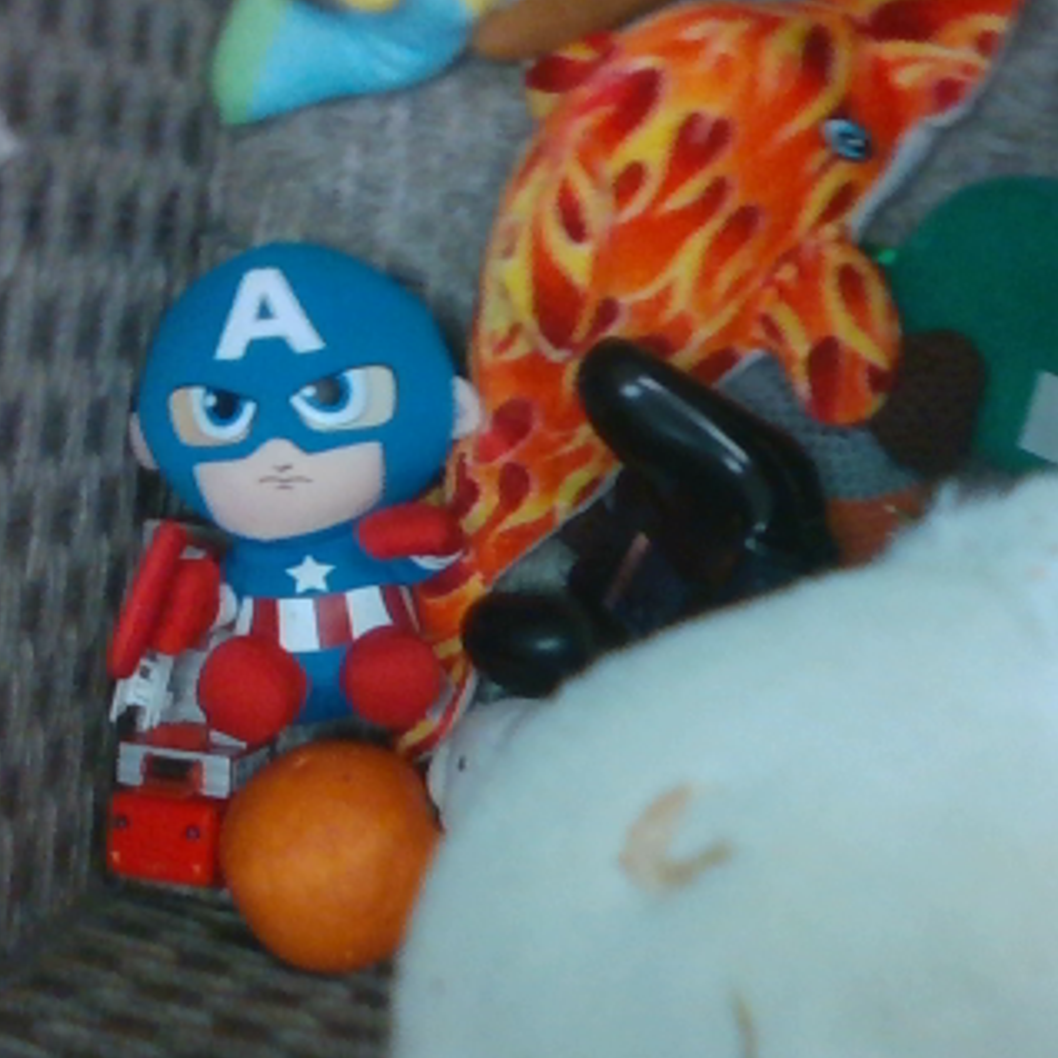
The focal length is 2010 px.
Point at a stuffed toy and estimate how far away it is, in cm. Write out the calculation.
Location: (703, 171)
Opposite edges: (484, 278), (871, 412)
Size in pixels = √((871 - 484)² + (412 - 278)²) = 410 px
Actual size ≈ 13.1 cm
Distance = focal length · actual size / size in pixels = 2010 · 13.1 / 410 = 64.2 cm
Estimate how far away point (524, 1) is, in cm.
66.7
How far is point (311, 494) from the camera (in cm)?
65.9
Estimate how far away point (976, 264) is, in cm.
62.9
